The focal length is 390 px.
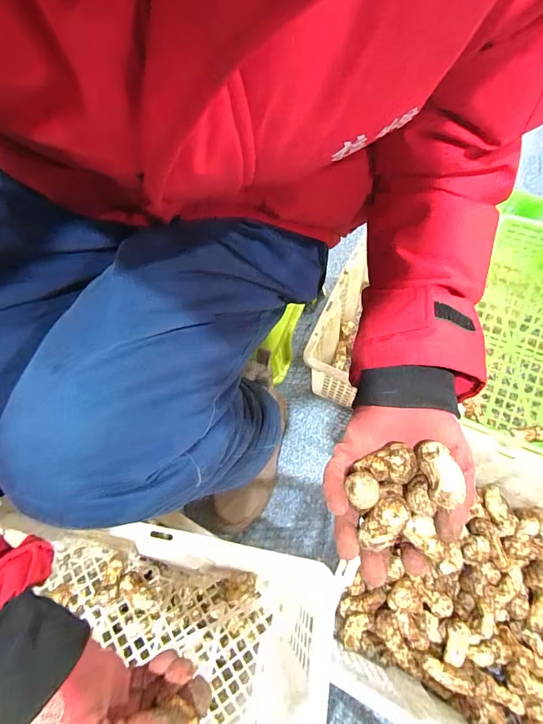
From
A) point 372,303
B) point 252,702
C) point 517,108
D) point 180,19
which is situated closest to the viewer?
point 180,19

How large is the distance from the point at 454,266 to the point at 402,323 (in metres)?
0.070

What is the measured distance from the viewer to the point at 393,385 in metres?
0.310

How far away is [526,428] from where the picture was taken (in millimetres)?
620

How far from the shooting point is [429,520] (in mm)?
272

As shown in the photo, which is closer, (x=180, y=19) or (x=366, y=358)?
(x=180, y=19)

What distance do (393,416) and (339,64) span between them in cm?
23.0

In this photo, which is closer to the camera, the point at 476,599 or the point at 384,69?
the point at 384,69

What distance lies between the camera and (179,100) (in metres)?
0.131

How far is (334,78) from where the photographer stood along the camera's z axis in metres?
0.174

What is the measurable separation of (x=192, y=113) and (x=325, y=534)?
0.646m

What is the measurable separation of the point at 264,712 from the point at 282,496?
0.303 metres

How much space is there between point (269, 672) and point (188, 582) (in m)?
0.130

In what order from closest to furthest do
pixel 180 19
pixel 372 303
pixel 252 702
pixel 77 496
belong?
pixel 180 19
pixel 77 496
pixel 372 303
pixel 252 702

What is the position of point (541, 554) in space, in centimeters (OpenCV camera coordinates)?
(40.9, 29.0, 58.7)

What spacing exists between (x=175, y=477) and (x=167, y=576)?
278mm

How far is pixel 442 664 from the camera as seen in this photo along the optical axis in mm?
519

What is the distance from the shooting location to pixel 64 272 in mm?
340

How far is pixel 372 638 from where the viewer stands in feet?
1.838

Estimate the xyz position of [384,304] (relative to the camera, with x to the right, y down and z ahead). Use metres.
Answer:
(0.093, -0.047, 0.320)

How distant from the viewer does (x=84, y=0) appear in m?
0.126

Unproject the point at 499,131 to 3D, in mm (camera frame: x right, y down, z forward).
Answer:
(158, -161, 271)
